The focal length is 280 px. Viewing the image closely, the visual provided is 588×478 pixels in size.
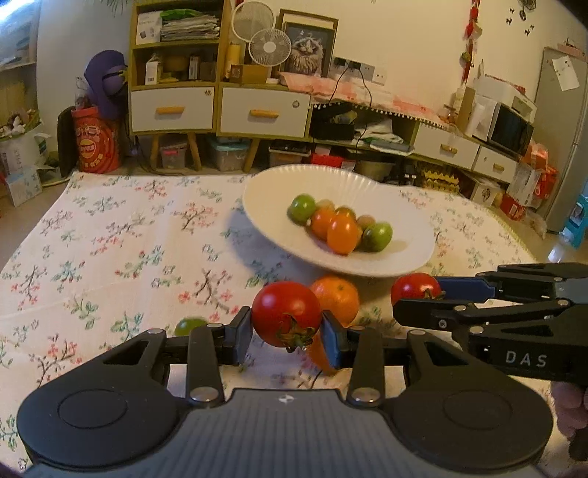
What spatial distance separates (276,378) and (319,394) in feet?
0.41

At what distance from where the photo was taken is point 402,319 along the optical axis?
0.16 meters

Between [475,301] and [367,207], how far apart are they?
20.9 cm

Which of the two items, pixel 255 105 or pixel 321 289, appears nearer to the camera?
pixel 321 289

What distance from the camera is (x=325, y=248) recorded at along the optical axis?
275 mm

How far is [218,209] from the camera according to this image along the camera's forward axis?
32.1 centimetres

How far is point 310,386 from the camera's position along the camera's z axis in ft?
0.57

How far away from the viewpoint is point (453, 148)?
3.913ft

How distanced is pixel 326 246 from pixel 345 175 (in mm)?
136

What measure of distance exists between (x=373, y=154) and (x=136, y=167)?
115.0 centimetres

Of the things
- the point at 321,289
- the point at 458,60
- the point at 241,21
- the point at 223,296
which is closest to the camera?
the point at 321,289

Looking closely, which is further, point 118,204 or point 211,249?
point 118,204

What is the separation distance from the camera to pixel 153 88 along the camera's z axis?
867 millimetres

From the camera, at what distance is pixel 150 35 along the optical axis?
73.7 cm

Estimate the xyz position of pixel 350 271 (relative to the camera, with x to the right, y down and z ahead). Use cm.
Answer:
(4.8, 1.5, 20.3)

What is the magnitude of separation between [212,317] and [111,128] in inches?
49.96

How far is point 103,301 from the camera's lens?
195mm

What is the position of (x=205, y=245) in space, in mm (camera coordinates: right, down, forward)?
(-81, -7, 268)

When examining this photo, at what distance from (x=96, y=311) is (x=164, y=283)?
0.07 m

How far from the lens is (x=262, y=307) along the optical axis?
5.34 inches

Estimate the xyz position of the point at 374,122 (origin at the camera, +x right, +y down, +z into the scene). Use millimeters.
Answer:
(424, -616, 1162)

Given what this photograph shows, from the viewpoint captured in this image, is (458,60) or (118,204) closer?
(118,204)

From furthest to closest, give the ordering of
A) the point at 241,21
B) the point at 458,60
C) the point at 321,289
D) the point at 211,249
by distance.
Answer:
the point at 458,60, the point at 241,21, the point at 211,249, the point at 321,289
